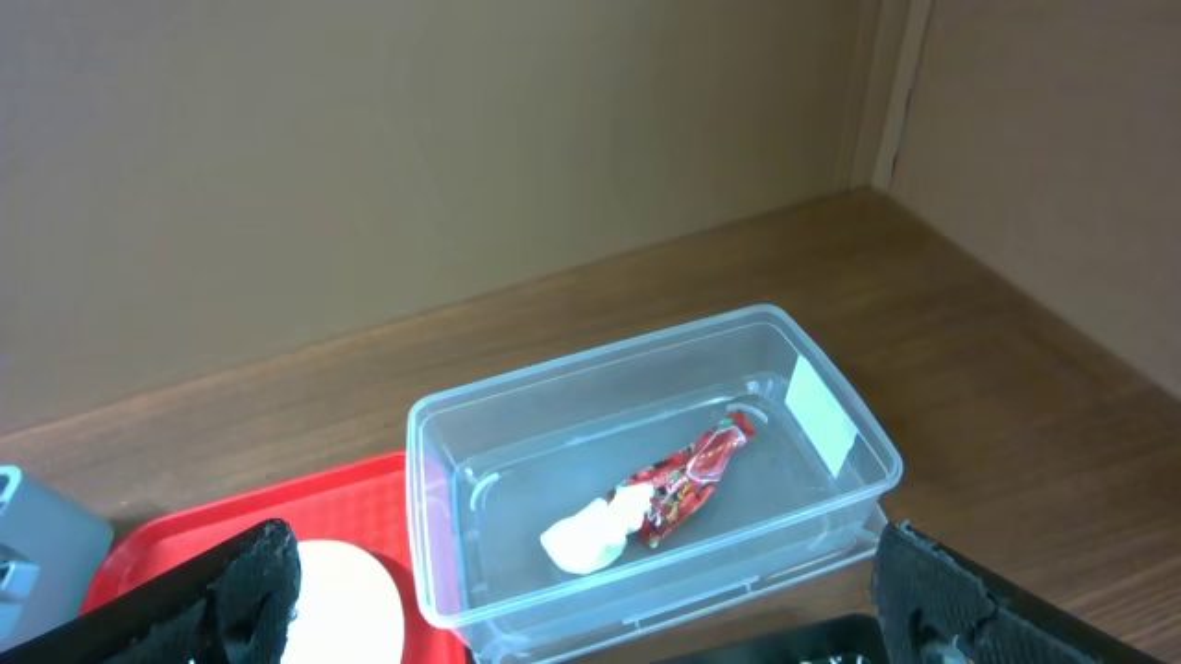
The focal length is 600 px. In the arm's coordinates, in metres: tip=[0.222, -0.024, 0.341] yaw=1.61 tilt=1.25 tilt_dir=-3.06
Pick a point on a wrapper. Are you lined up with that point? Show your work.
Wrapper: at (692, 478)
Where the gripper would land if lowered vertically: below the image
Gap right in the image ≈ 0.045 m
Gap up in the image ≈ 0.225 m
Image right, in the arm's axes = (cos(yaw), sin(yaw)) = (cos(1.61), sin(1.61)) = (-0.039, 0.999)
Image up, in the arm's axes = (-sin(yaw), cos(yaw)) = (-0.999, -0.039)
Move = gap right × image right + gap up × image up = 0.045 × (-0.039, 0.999) + 0.225 × (-0.999, -0.039) = (-0.227, 0.036) m
New position = tip + move = (0.222, -0.024) + (-0.227, 0.036) = (-0.005, 0.012) m
Distance to move = √((-0.227)² + 0.036²) = 0.230 m
Lined up (within 0.02 m)? 0.230 ≥ 0.02, so no
